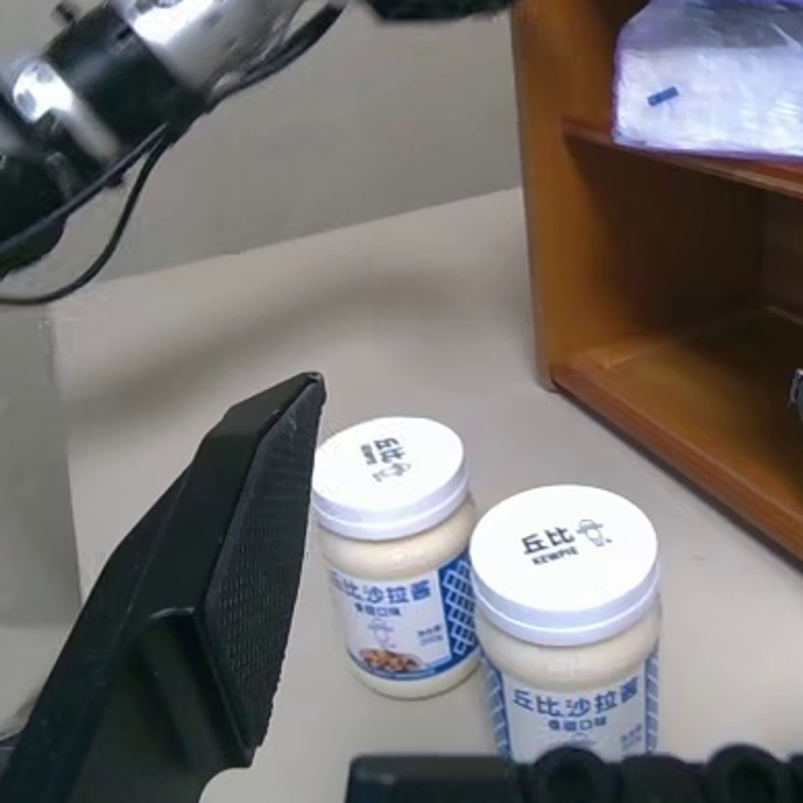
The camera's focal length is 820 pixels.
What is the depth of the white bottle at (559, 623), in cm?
23.7
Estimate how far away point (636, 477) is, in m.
0.408
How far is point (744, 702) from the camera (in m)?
0.292
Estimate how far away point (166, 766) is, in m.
0.069
